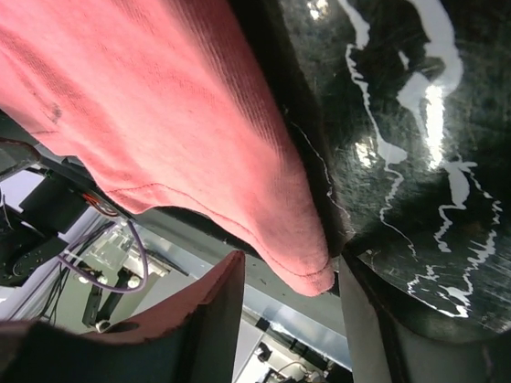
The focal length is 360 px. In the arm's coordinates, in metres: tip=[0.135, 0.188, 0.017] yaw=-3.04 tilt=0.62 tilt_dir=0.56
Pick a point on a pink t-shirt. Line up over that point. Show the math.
Pink t-shirt: at (136, 80)
Spot straight below the gripper: (291, 257)
Error right in the picture ~ -0.052 m
Error up in the picture ~ 0.068 m
Picture right, in the arm's axes = (cos(yaw), sin(yaw)) = (cos(-3.04), sin(-3.04)) = (-0.995, -0.101)
Picture up, in the arm's axes = (-sin(yaw), cos(yaw)) = (0.101, -0.995)
Move = error right * picture right + error up * picture up = -0.052 * (-0.995, -0.101) + 0.068 * (0.101, -0.995) = (0.059, -0.062) m
Goal = tip + move = (0.135, 0.188) + (0.059, -0.062) = (0.194, 0.126) m
Distance to move = sqrt(0.059**2 + (-0.062)**2) = 0.086 m
Lined up before moving (within 0.02 m)? 0.086 >= 0.02, so no
